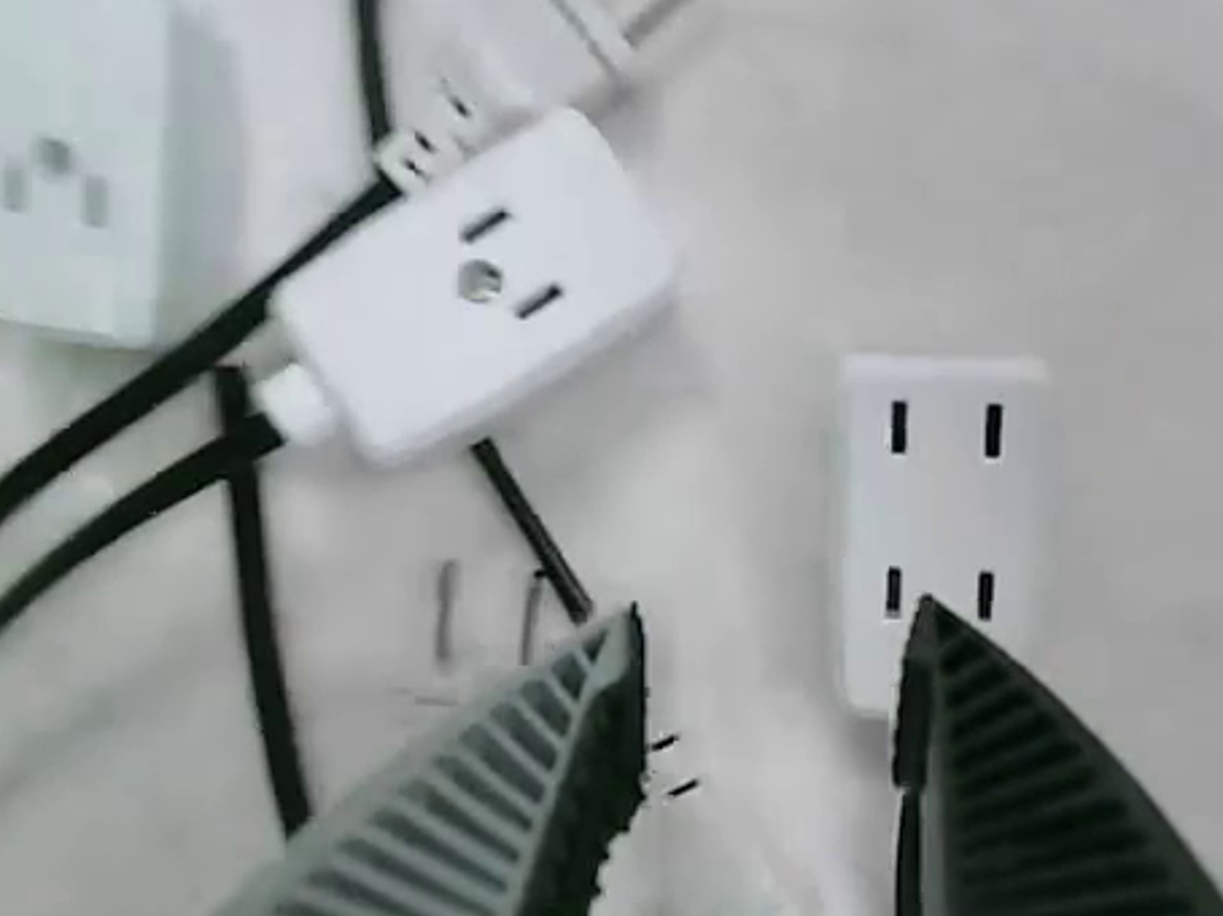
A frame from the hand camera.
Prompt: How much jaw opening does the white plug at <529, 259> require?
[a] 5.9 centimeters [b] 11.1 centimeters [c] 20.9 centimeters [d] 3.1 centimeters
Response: [d] 3.1 centimeters

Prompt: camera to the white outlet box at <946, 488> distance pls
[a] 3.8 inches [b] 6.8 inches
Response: [b] 6.8 inches

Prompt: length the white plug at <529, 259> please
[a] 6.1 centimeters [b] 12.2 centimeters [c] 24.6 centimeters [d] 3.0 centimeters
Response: [a] 6.1 centimeters

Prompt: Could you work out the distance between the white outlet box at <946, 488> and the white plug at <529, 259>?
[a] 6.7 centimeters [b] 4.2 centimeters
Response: [a] 6.7 centimeters

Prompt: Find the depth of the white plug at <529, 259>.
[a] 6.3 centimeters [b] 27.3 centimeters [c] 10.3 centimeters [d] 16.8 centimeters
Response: [d] 16.8 centimeters

